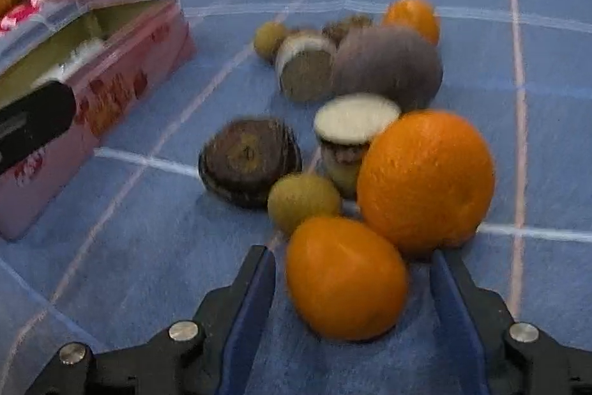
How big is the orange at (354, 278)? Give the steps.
Real size ≈ 3.4 cm
Endpoints: (286, 278), (407, 278)
Size in pixels = 407 − 286 = 121 px
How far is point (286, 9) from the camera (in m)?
0.31
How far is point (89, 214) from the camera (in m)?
0.16
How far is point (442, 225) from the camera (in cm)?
11.9
